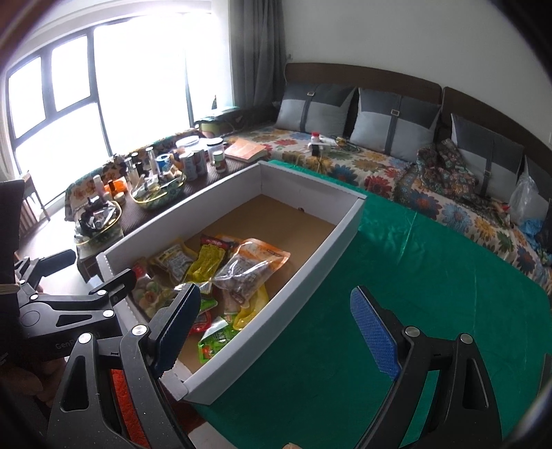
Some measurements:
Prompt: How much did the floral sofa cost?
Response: The photo can't tell me that.

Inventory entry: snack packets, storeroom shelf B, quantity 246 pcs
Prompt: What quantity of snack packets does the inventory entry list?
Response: 246 pcs

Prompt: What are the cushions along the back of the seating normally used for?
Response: They give people something soft to lean against while sitting.

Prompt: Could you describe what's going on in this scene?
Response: A robot's gripper is held over a table in a bright room, with an open white bin holding colourful packages in front of it. Behind the table is a long floral-patterned sofa with grey cushions, and large windows let in light on the left. Baskets and jars of small items sit beside the bin.

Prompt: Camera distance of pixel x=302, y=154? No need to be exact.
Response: around 1081 millimetres

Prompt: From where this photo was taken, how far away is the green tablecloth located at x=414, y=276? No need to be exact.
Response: around 376 millimetres

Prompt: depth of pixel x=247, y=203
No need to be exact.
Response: around 596 millimetres

